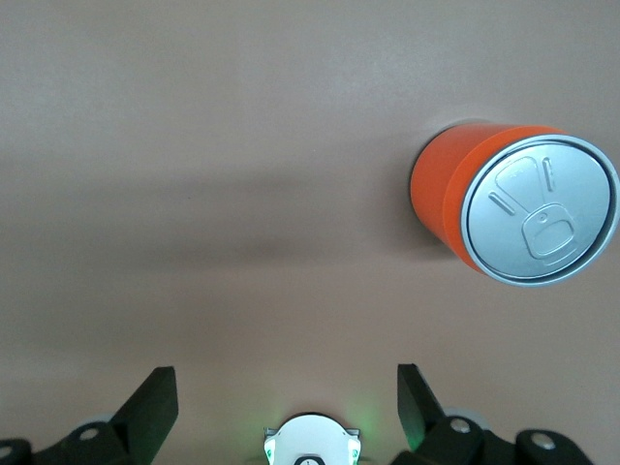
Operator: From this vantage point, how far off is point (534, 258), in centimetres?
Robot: 40.5cm
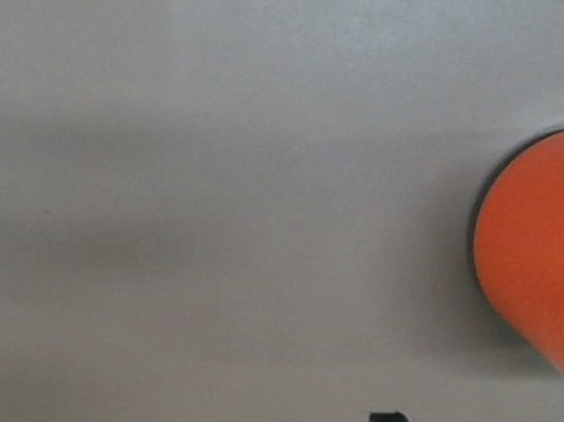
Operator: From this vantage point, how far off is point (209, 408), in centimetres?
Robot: 61.4cm
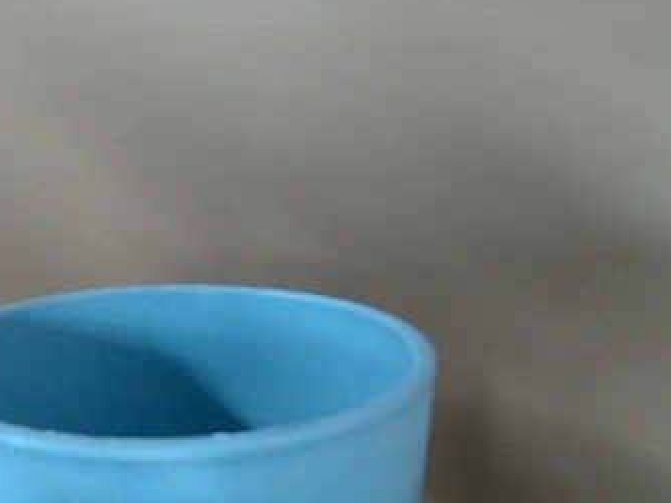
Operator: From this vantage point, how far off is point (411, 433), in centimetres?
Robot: 10.0cm
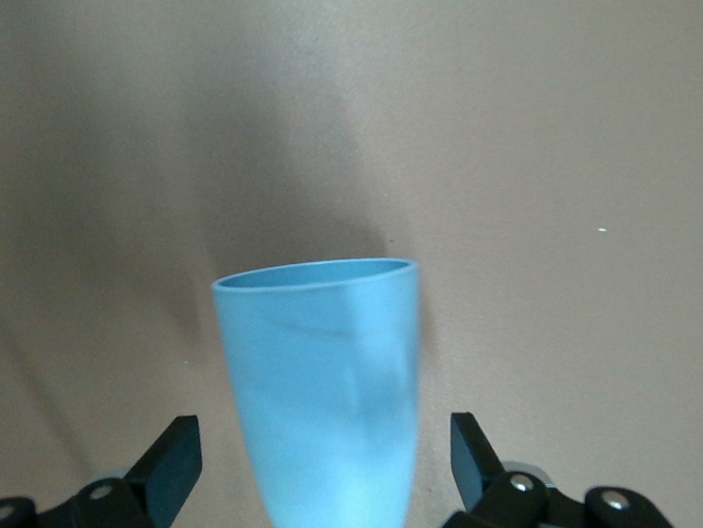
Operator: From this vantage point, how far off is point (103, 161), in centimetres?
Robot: 19.5cm
